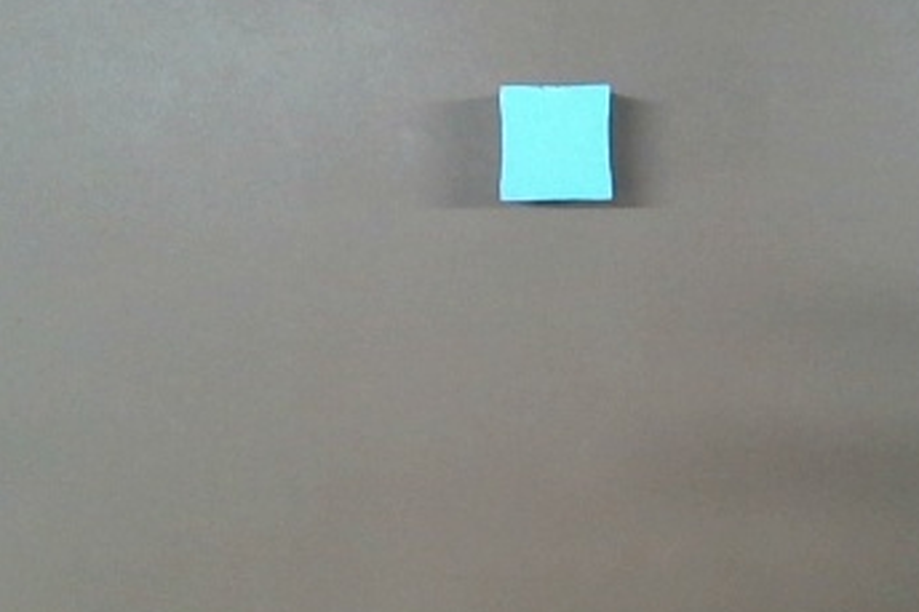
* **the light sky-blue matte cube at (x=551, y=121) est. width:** 2.2 inches
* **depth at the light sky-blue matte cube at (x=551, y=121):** 21.6 inches
